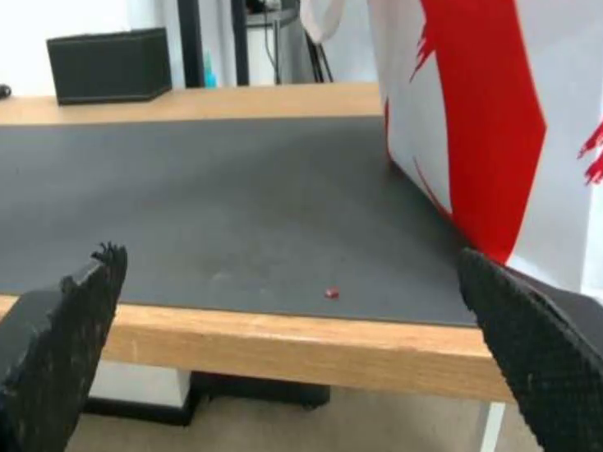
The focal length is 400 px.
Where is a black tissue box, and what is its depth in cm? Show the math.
Location: (125, 65)
Edge pixels: (53, 73), (169, 62)
Size in the image = sqrt((169 - 53)^2 + (73 - 62)^2) = 117 px
Actual size: about 22.8 cm
Depth = focal length * actual size / size in the image = 400 * 22.8 / 117 = 77.9 cm
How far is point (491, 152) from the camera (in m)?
0.215
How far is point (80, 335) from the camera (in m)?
0.100
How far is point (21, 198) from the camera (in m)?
0.426
